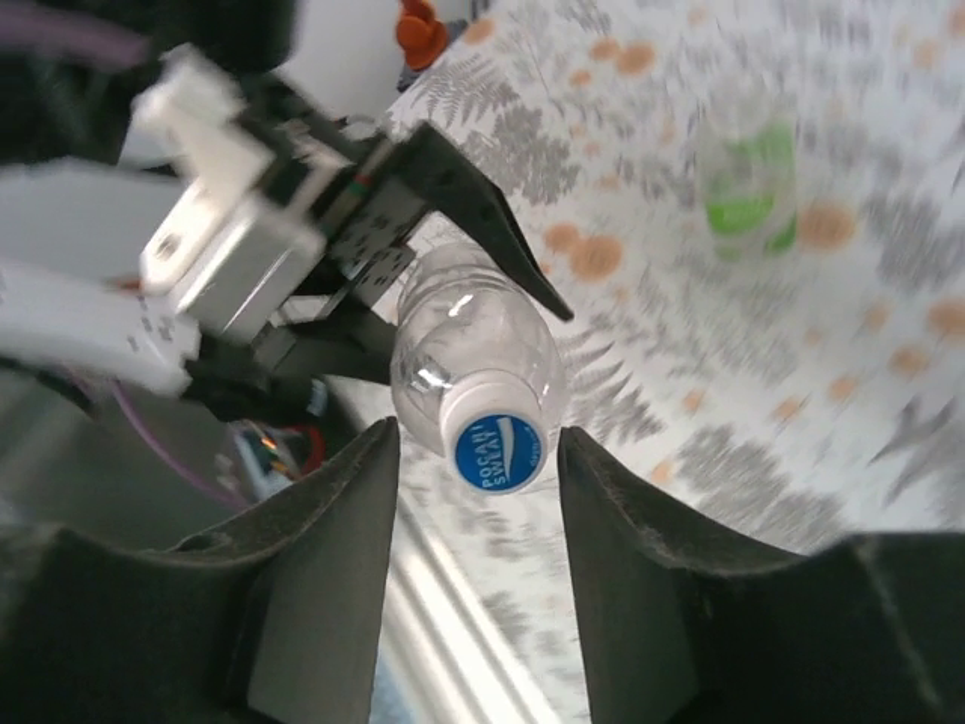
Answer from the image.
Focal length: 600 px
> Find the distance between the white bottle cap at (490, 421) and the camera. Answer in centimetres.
16.1
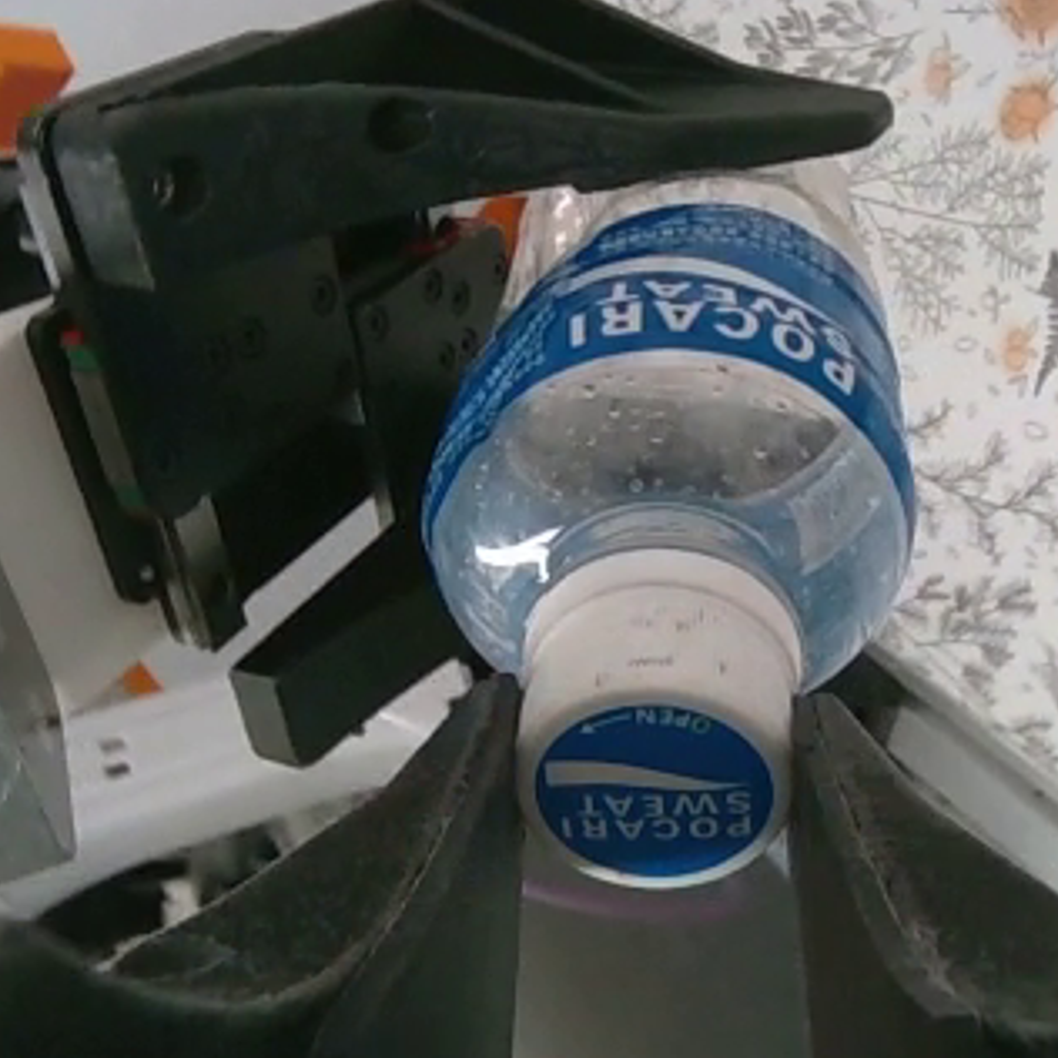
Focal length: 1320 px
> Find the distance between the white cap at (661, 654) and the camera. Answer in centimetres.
13.1
